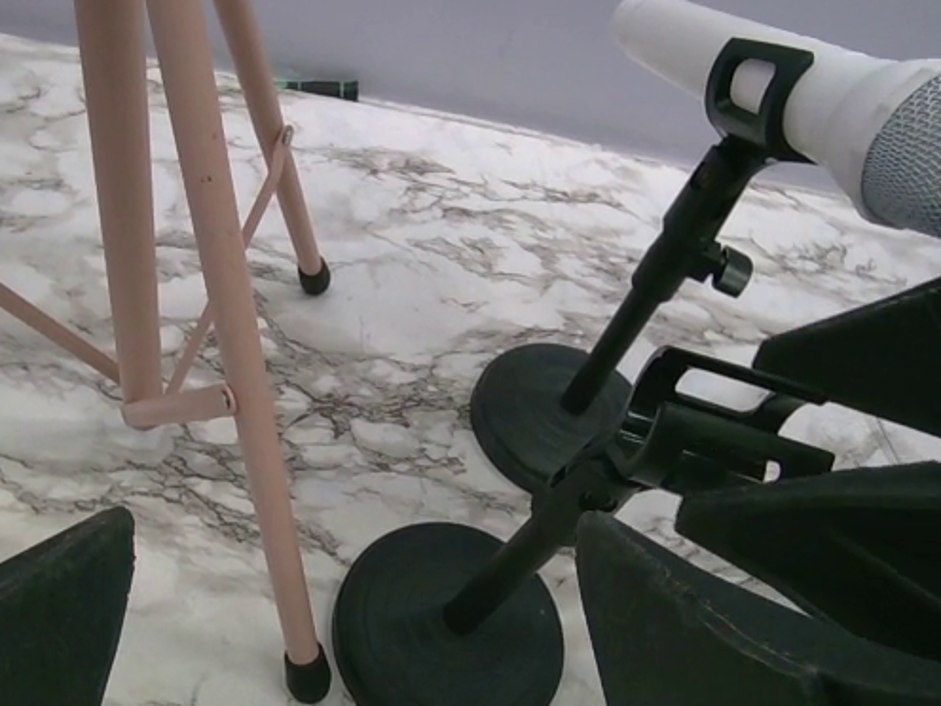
**Between the black round-based holder at (x=547, y=397) and the white microphone at (x=898, y=130), which sits closer to the tool tip?**
the white microphone

